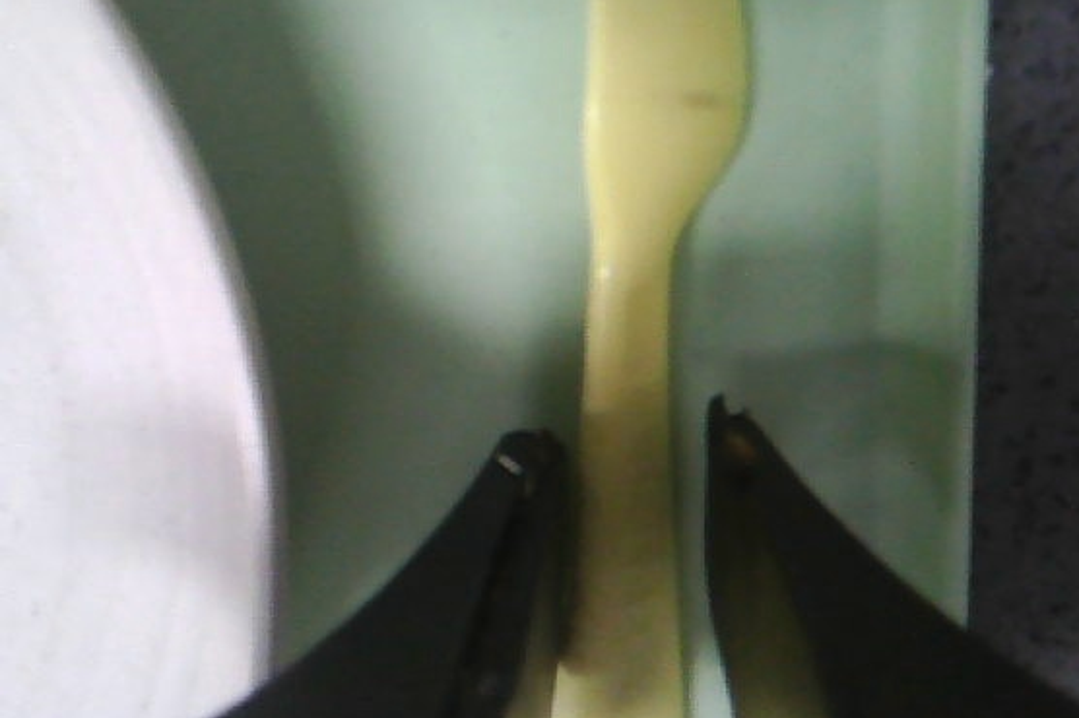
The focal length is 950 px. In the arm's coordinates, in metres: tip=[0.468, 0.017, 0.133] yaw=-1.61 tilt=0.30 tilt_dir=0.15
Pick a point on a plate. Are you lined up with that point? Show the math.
Plate: at (136, 468)
Going straight down, the gripper lands at: (641, 479)
Error right in the image ~ -0.067 m
Error up in the image ~ 0.001 m
Image right, in the arm's axes = (cos(yaw), sin(yaw)) = (cos(-1.61), sin(-1.61)) = (-0.039, -0.999)
Image up, in the arm's axes = (-sin(yaw), cos(yaw)) = (0.999, -0.039)
Move = error right * image right + error up * image up = -0.067 * (-0.039, -0.999) + 0.001 * (0.999, -0.039) = (0.004, 0.067) m
Target = tip + move = (0.468, 0.017) + (0.004, 0.067) = (0.472, 0.084) m
Length of the move = sqrt(0.004**2 + 0.067**2) = 0.067 m
Lined up (within 0.02 m)? 0.067 >= 0.02, so no
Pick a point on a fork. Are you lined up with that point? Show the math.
Fork: at (666, 51)
Going straight down, the gripper lands at: (641, 479)
Error right in the image ~ 0.004 m
Error up in the image ~ 0.054 m
Image right, in the arm's axes = (cos(yaw), sin(yaw)) = (cos(-1.61), sin(-1.61)) = (-0.039, -0.999)
Image up, in the arm's axes = (-sin(yaw), cos(yaw)) = (0.999, -0.039)
Move = error right * image right + error up * image up = 0.004 * (-0.039, -0.999) + 0.054 * (0.999, -0.039) = (0.054, -0.006) m
Target = tip + move = (0.468, 0.017) + (0.054, -0.006) = (0.522, 0.011) m
Length of the move = sqrt(0.054**2 + (-0.006)**2) = 0.054 m
Lined up (within 0.02 m)? 0.054 >= 0.02, so no
